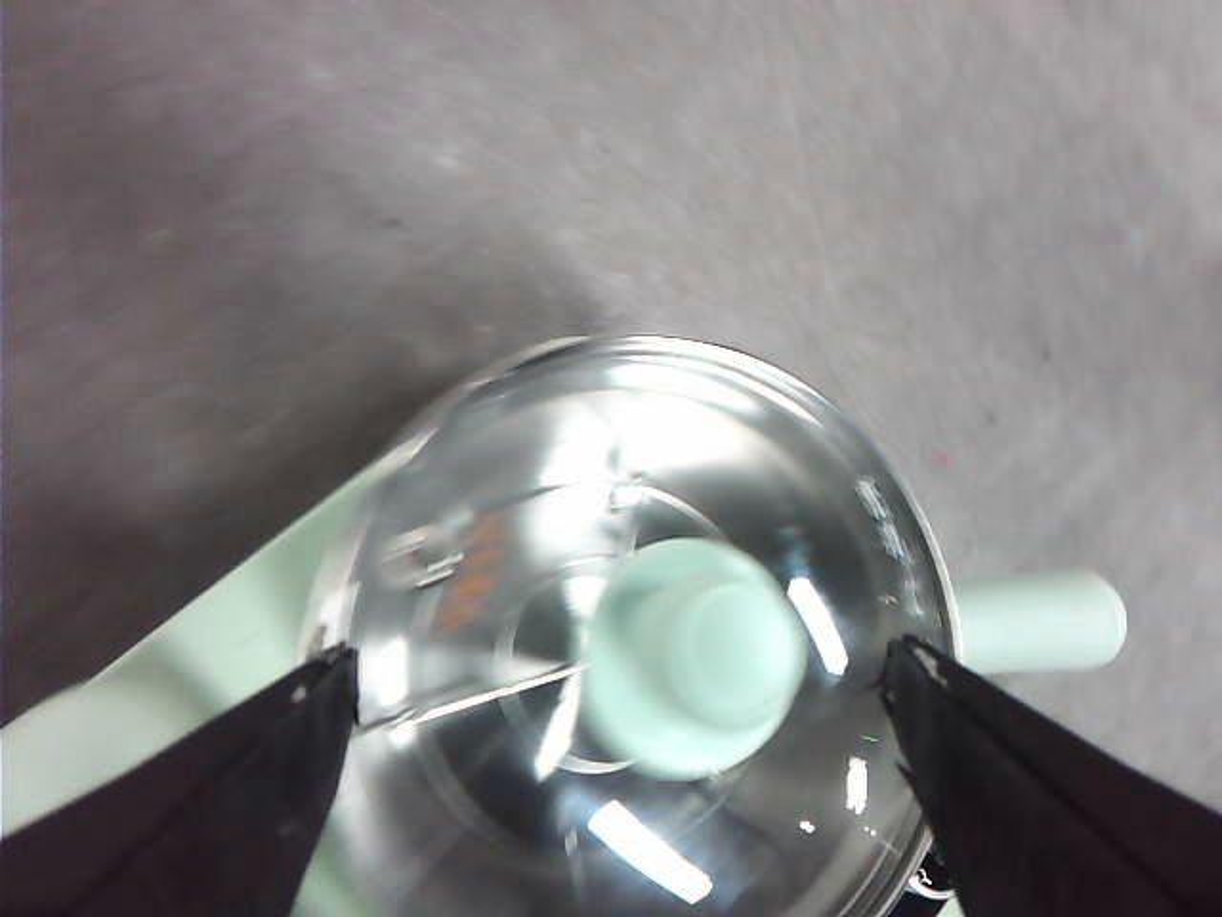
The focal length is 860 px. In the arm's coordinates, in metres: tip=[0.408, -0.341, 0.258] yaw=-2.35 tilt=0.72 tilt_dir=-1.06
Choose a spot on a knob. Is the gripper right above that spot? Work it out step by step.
Knob: pixel (692, 656)
Spot straight below the gripper: (493, 725)
Error right in the image ≈ 0.021 m
Error up in the image ≈ 0.006 m
Image right, in the arm's axes = (cos(yaw), sin(yaw)) = (cos(-2.35), sin(-2.35)) = (-0.703, -0.711)
Image up, in the arm's axes = (-sin(yaw), cos(yaw)) = (0.711, -0.703)
Move = error right × image right + error up × image up = 0.021 × (-0.703, -0.711) + 0.006 × (0.711, -0.703) = (-0.010, -0.019) m
Target = tip + move = (0.408, -0.341) + (-0.010, -0.019) = (0.398, -0.360) m
Distance to move = √((-0.010)² + (-0.019)²) = 0.021 m
Lined up (within 0.02 m)? 0.021 ≥ 0.02, so no
